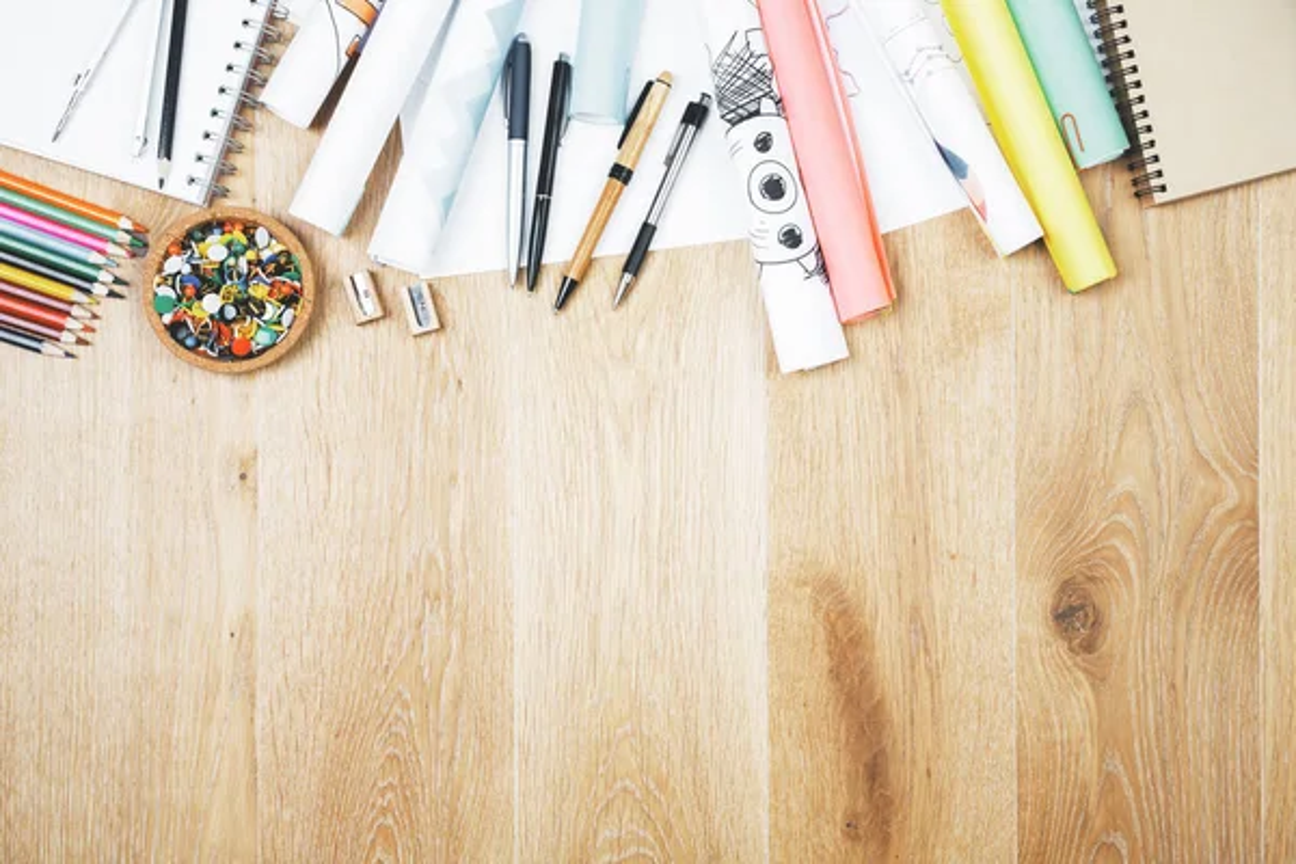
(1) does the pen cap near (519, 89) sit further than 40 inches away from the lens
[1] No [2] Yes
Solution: 1
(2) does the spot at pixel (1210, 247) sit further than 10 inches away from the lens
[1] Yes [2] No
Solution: 1
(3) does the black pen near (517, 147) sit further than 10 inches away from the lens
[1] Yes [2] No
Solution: 1
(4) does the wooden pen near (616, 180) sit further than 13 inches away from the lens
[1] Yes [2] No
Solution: 1
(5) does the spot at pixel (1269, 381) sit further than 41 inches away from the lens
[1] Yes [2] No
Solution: 2
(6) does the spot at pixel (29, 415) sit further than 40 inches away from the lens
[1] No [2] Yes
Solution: 1
